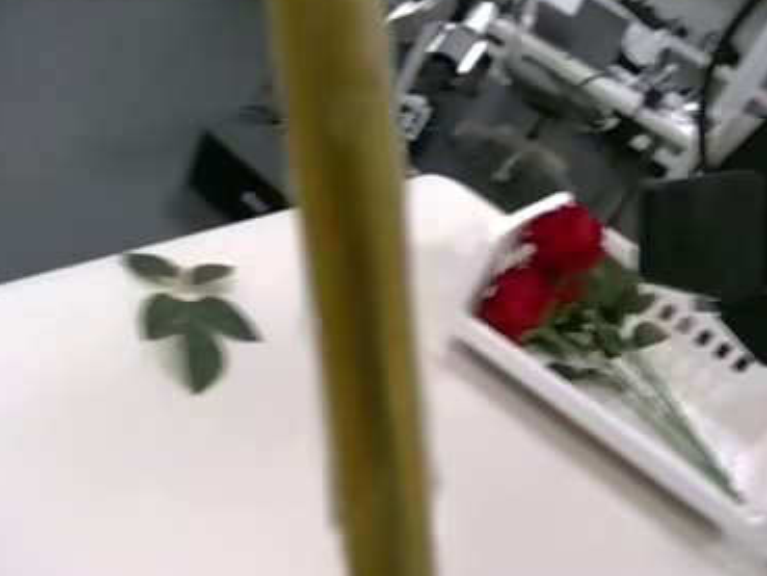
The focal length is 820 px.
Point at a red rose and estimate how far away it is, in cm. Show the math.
Pixel: (566, 240)
Edges: (536, 253), (602, 228)
Size in pixels = √((602 - 536)² + (253 - 228)²) = 71 px
Real size ≈ 7.3 cm
Depth = focal length · real size / size in pixels = 820 · 7.3 / 71 = 84.3 cm
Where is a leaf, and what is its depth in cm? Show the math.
Pixel: (208, 315)
Edges: (189, 307), (254, 327)
Size in pixels = √((254 - 189)² + (327 - 307)²) = 68 px
Real size ≈ 5.6 cm
Depth = focal length · real size / size in pixels = 820 · 5.6 / 68 = 67.5 cm
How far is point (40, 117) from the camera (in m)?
2.46
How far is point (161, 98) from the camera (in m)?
2.98
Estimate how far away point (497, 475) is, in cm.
66.1
